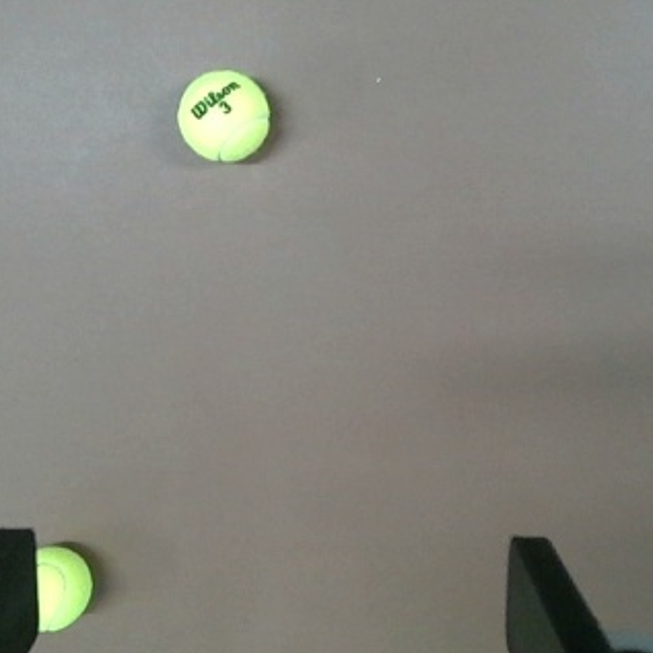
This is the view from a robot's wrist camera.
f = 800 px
Input: Find the true width of the ball near <223, 106>.
a: 7 centimetres
b: 11 centimetres
Output: a: 7 centimetres
Input: What's the camera depth reading for the ball near <223, 106>?
a: 33 centimetres
b: 58 centimetres
c: 18 centimetres
d: 10 centimetres
Output: b: 58 centimetres
